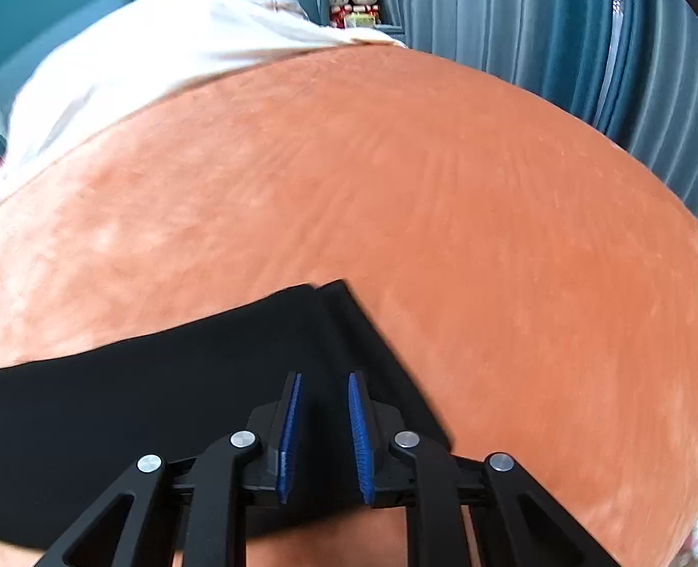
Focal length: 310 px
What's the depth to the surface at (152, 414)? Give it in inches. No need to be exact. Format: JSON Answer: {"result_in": 5}
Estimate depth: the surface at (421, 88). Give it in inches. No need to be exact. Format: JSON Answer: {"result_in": 18}
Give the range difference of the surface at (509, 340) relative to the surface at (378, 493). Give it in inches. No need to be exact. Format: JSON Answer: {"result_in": 4}
